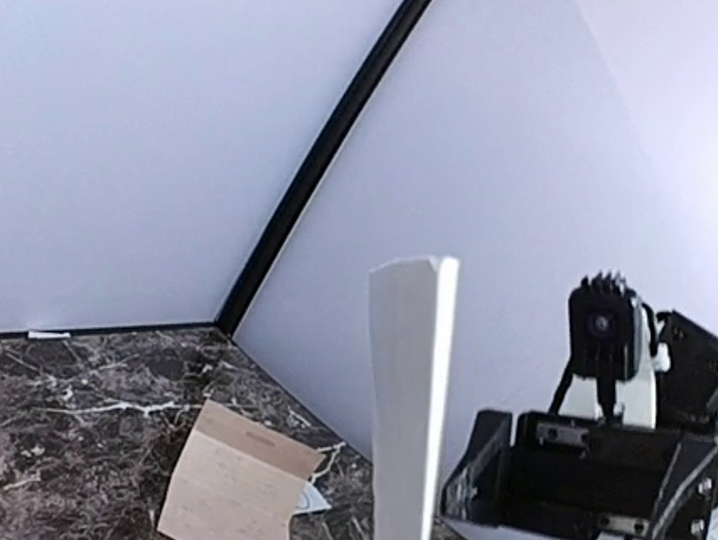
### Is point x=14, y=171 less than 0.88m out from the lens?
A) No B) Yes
B

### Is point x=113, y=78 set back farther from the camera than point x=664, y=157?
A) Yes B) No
B

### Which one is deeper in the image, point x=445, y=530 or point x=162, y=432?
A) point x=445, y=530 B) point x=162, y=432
A

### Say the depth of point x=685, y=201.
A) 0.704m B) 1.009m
A

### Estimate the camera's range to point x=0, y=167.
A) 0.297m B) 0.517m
B

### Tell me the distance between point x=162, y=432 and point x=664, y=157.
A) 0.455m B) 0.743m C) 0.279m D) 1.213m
B

